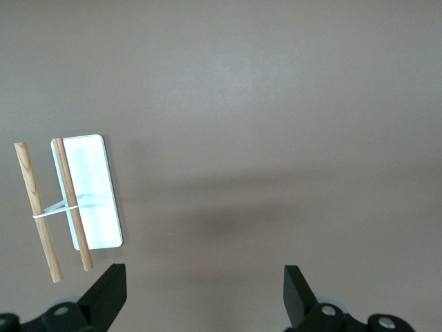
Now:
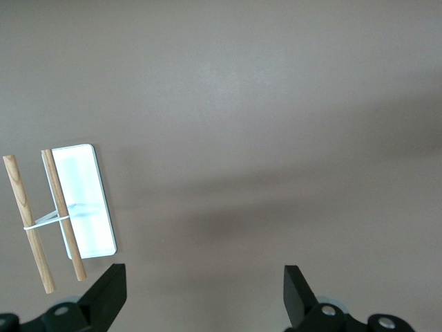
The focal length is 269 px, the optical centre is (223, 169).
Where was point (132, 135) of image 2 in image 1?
[142, 126]
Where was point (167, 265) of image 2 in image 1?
[173, 259]
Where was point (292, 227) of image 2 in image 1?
[300, 225]
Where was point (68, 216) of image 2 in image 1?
[76, 205]
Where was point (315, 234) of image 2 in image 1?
[323, 232]
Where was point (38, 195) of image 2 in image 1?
[45, 184]
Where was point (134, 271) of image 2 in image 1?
[139, 264]
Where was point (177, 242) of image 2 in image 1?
[184, 236]
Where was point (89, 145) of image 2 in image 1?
[99, 135]
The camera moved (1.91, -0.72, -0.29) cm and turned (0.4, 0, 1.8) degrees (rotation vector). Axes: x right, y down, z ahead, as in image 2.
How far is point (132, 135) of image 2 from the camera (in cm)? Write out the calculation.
Match in image 1: (142, 126)
Lens distortion: small
Corrected for the turn = (142, 126) rotated by (-0.4, 0, -1.8) degrees = (141, 130)
Parallax in x = 141 - 132 = 9 px, too small to triangulate
Depth by eye ≈ 53.3 cm
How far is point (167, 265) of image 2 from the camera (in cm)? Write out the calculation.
Match in image 1: (173, 259)
Lens distortion: small
Corrected for the turn = (173, 259) rotated by (-0.4, 0, -1.8) degrees = (176, 263)
Parallax in x = 176 - 167 = 9 px, too small to triangulate
Depth by eye ≈ 57.6 cm
